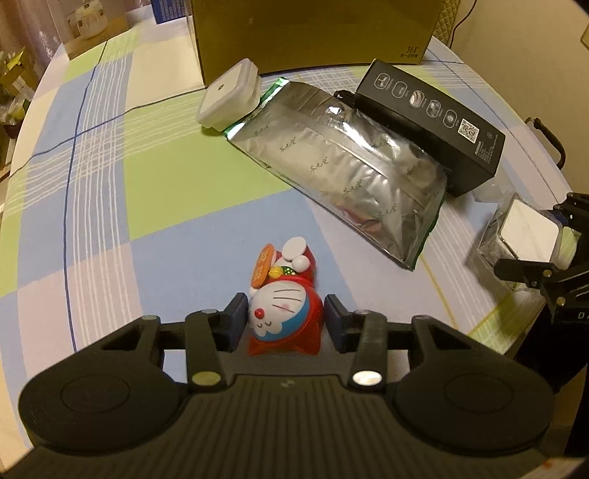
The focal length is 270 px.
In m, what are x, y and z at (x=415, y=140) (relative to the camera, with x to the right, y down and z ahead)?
(0.098, -0.072, 0.186)

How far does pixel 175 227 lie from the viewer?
0.668ft

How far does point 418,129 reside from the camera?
0.177 metres

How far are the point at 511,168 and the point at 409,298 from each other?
0.256m

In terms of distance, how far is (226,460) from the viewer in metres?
0.036

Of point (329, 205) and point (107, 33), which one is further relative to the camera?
point (107, 33)

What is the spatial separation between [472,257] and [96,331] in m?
0.321

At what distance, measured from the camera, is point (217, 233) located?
204mm

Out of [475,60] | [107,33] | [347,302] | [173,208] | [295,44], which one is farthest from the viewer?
[475,60]

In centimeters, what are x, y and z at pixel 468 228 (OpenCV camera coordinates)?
(17.1, -0.5, 22.2)

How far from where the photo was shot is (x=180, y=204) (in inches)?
8.35

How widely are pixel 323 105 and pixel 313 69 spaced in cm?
15.0

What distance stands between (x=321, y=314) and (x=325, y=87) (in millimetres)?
262

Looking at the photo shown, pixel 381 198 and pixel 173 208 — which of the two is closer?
pixel 381 198

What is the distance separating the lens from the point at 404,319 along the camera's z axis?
0.185m

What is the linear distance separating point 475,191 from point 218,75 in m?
0.307

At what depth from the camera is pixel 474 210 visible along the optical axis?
0.759 feet

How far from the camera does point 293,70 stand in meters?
0.301

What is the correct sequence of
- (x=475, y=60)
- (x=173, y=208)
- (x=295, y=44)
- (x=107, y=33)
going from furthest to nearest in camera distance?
(x=475, y=60) > (x=107, y=33) > (x=295, y=44) > (x=173, y=208)

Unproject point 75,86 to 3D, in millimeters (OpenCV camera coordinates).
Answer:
(-326, -227, 279)

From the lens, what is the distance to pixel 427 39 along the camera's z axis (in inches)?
11.55

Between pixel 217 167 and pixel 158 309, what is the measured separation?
0.128 m
